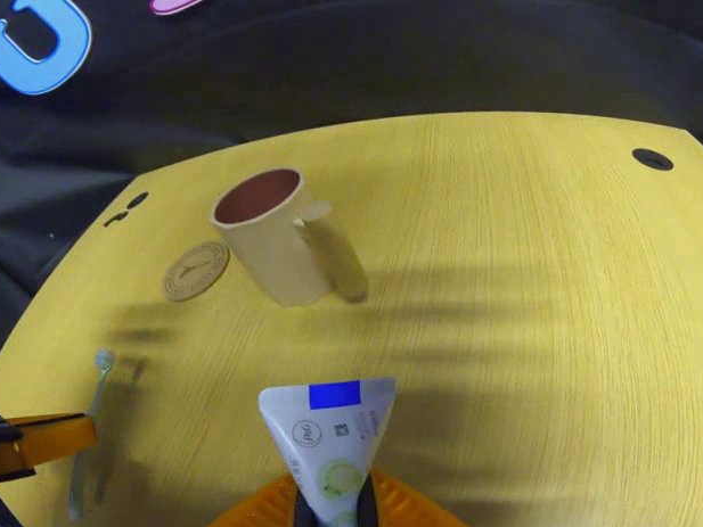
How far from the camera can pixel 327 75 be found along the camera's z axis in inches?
18.42

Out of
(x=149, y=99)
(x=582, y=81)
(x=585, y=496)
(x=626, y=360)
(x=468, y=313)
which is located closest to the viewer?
(x=585, y=496)

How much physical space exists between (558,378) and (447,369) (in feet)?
0.235

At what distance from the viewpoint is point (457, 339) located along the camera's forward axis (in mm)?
226

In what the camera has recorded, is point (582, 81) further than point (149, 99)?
No

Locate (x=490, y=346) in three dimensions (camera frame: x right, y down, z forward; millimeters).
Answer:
(89, 57, 215)

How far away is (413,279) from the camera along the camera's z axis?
277 millimetres

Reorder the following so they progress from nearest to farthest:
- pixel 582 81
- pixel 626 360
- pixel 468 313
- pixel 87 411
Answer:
pixel 626 360, pixel 468 313, pixel 87 411, pixel 582 81

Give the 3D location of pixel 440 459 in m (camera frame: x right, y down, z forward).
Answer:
(0.051, 0.120, 0.171)

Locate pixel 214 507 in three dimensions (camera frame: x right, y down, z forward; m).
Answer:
(-0.090, 0.179, 0.177)

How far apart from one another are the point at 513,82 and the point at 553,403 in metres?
0.457

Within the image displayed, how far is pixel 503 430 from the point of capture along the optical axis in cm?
17.2

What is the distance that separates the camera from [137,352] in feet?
1.034

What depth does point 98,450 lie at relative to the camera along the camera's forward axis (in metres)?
0.233

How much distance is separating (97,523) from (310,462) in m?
0.269

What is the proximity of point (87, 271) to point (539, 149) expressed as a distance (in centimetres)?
69.1

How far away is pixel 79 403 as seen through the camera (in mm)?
284

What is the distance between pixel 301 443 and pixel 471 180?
1.059 feet

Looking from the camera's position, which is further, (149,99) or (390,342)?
(149,99)

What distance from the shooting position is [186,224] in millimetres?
476

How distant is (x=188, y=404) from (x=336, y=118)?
50.0cm

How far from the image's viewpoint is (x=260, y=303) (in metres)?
0.310

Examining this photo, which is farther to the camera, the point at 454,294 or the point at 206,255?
the point at 206,255
